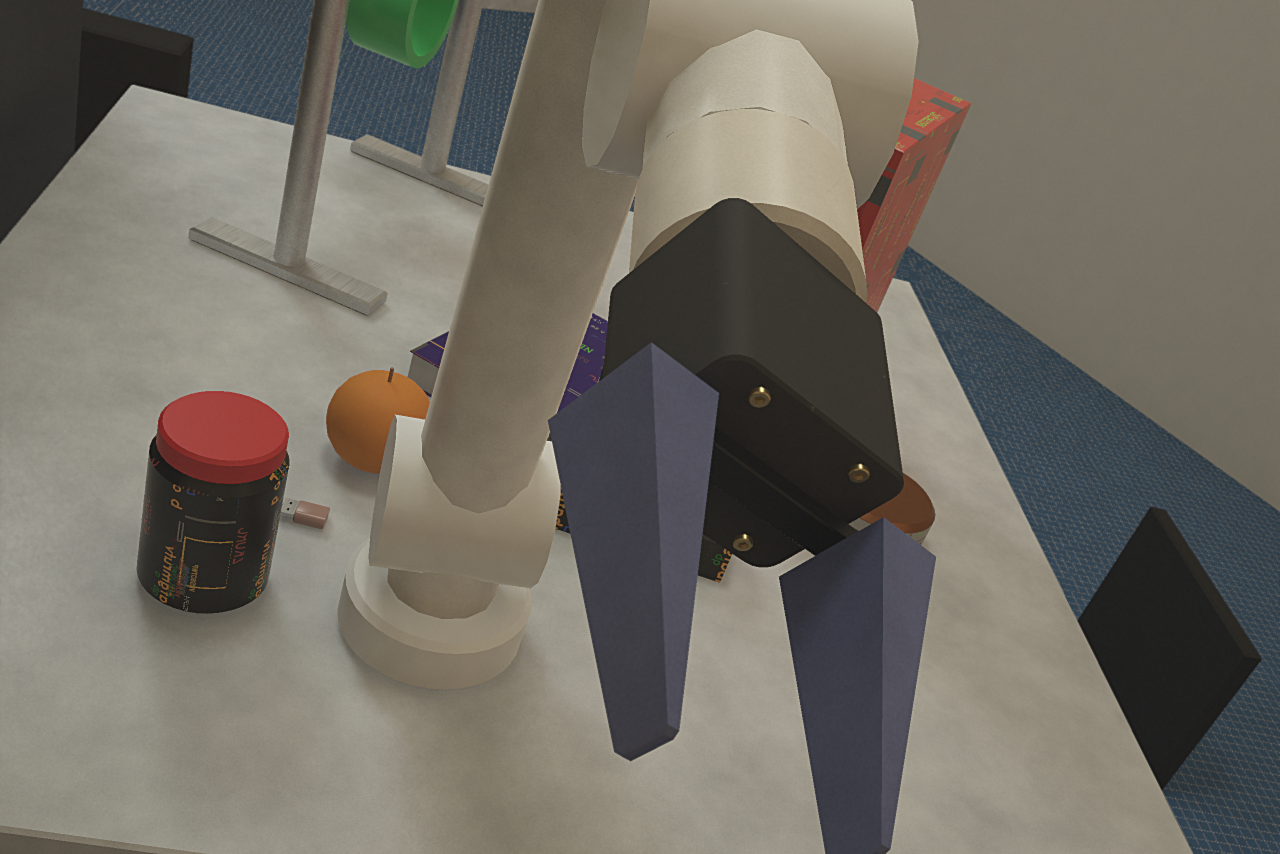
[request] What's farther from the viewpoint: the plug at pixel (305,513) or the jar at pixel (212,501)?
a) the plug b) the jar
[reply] a
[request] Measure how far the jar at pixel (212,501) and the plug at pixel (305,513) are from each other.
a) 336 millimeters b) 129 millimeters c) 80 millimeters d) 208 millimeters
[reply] b
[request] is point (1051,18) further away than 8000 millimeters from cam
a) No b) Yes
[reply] a
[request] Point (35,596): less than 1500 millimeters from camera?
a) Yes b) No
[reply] a
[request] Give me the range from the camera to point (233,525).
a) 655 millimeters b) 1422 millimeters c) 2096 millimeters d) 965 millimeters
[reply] a
